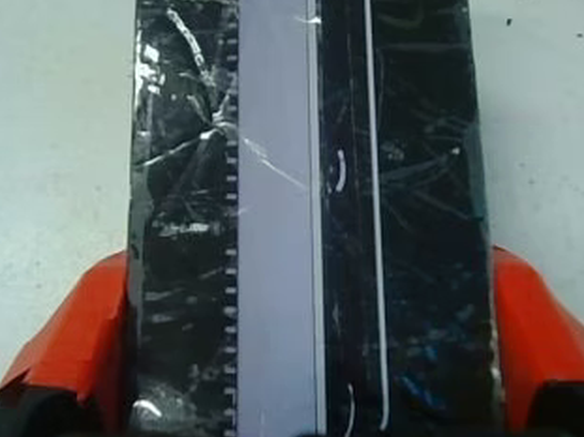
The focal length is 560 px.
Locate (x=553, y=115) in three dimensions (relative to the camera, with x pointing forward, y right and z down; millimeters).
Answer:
(134, 60, -24)

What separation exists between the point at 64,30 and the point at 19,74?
0.056 ft

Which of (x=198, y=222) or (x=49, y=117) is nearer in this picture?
(x=198, y=222)

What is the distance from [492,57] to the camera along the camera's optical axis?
142mm

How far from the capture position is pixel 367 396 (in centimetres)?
8.8

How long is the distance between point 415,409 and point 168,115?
68mm

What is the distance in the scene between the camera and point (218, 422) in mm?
88

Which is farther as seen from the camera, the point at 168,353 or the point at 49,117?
the point at 49,117

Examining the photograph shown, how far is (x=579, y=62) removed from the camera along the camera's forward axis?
14.2 cm

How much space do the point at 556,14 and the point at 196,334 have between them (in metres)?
0.122

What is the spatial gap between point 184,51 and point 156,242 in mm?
37

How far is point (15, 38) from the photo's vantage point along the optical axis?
159 mm

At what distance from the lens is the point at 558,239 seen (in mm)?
118

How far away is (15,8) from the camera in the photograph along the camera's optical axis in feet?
0.539

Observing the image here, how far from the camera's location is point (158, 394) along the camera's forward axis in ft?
0.297

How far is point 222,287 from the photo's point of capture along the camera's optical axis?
9.6 cm

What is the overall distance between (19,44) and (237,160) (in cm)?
8.9

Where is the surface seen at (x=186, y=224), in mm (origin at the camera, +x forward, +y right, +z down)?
(101, -18, 1)

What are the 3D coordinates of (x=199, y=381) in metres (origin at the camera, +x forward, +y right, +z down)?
(0.091, -0.015, 0.027)

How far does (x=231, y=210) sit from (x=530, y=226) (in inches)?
2.51
